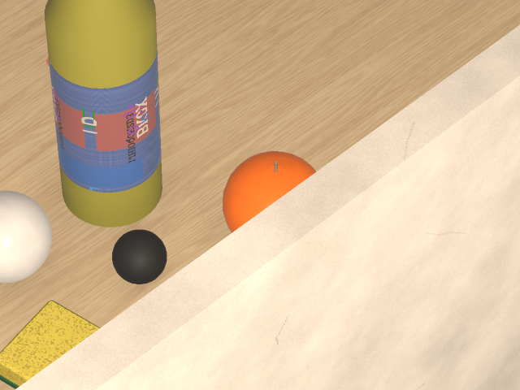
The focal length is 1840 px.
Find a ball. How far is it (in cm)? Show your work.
Position in the image: (139, 257)
Endpoints: (112, 256), (166, 256)
Apparent size = 166 - 112 = 54 px
Actual size ≈ 3.9 cm
Depth = focal length * actual size / apparent size = 1840 * 3.9 / 54 = 132.9 cm
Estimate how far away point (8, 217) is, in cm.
129.7
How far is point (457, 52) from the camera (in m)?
1.502
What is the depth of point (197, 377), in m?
0.723
